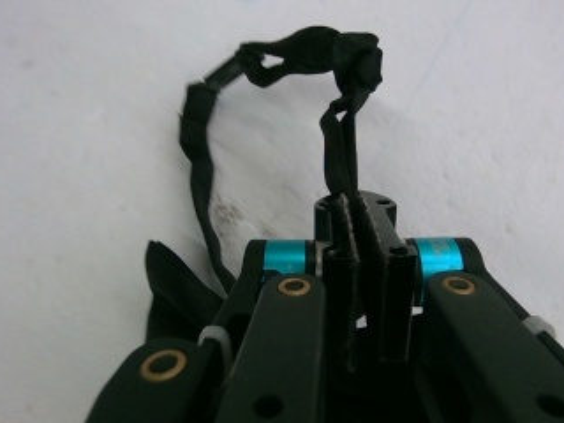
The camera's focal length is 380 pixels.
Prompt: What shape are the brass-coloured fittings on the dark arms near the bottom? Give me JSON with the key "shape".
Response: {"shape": "round rings"}

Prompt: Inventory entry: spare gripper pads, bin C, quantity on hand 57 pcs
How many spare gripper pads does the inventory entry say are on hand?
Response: The entry lists 57 pcs on hand.

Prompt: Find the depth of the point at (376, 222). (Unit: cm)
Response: around 9.0 centimeters

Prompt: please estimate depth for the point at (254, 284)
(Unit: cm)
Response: around 8.2 centimeters

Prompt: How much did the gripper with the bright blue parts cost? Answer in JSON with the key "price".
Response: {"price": "can't tell from the photo"}

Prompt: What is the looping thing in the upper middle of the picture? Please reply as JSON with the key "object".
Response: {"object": "a twisted black fabric strap"}

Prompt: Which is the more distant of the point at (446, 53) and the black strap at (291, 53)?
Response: the point at (446, 53)

